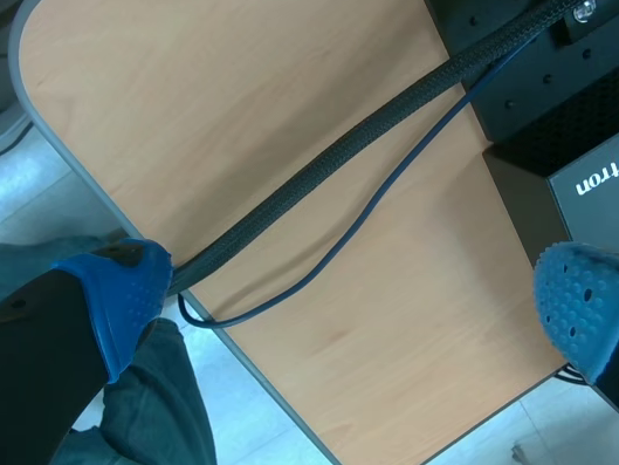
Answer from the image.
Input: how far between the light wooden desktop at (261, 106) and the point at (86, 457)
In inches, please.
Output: 25.6 in
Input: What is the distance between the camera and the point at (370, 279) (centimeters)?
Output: 33.9 cm
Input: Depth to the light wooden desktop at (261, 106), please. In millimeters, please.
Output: 287 mm
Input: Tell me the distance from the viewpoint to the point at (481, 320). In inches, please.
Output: 14.4 in
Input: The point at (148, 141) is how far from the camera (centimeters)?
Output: 28.5 cm
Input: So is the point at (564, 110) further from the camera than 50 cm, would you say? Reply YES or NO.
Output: NO
